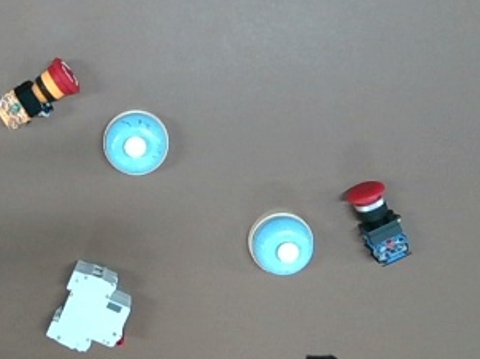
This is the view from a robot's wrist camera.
the white circuit breaker width (real) (centimetres): 6.0
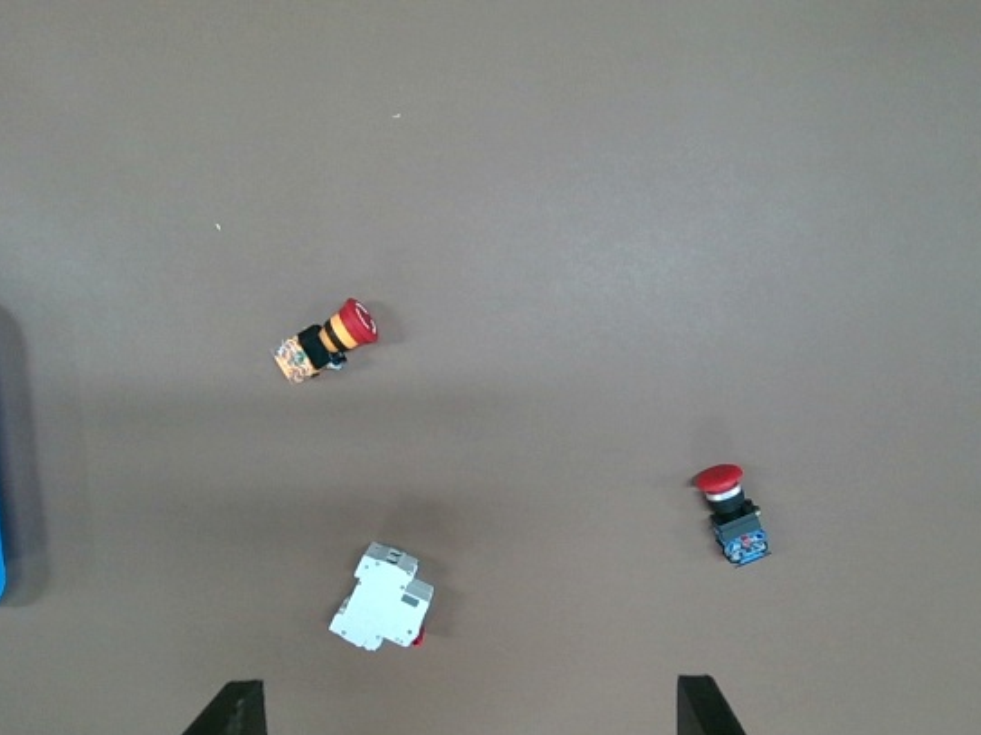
the white breaker width (real) (centimetres): 6.1
